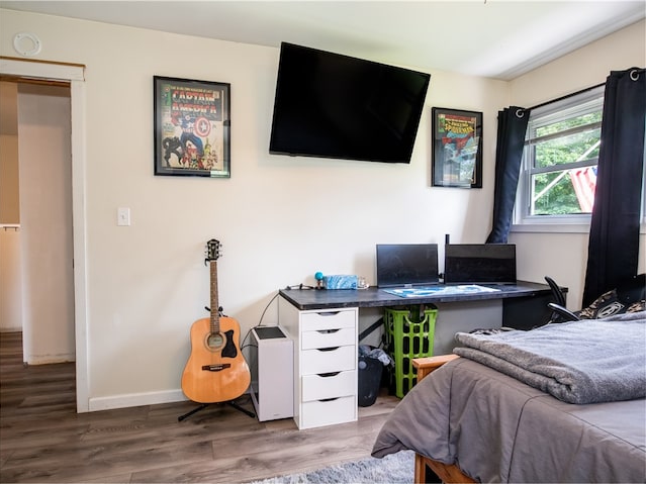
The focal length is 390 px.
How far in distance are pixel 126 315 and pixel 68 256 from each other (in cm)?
135

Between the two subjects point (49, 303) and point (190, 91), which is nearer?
point (190, 91)

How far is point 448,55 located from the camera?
2.88 meters

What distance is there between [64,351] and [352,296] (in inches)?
107

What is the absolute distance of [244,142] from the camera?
2.71 metres

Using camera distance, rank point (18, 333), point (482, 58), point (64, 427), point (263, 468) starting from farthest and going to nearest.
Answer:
point (18, 333) > point (482, 58) > point (64, 427) > point (263, 468)

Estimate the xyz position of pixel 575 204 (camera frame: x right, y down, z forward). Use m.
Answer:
(1.86, -0.28, 2.89)

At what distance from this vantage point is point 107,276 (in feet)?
8.19

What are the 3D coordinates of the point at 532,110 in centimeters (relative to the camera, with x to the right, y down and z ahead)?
(171, -108, 321)

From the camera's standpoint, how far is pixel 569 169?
2.93 m

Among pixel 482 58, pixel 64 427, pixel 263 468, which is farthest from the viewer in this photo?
pixel 482 58

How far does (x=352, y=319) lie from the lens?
92.8 inches

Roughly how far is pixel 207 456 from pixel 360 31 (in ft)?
8.68

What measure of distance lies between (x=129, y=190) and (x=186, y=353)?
1137 mm

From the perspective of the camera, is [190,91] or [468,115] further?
[468,115]

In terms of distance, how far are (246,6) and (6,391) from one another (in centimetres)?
304

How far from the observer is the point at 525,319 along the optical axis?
3.09m

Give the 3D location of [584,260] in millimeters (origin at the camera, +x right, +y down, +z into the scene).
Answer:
(1831, 128, 2739)

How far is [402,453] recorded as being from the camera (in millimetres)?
1990

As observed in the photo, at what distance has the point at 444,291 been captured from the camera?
106 inches

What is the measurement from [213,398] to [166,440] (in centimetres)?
32

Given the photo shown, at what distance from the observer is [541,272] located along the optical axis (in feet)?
10.2

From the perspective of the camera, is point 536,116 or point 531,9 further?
point 536,116
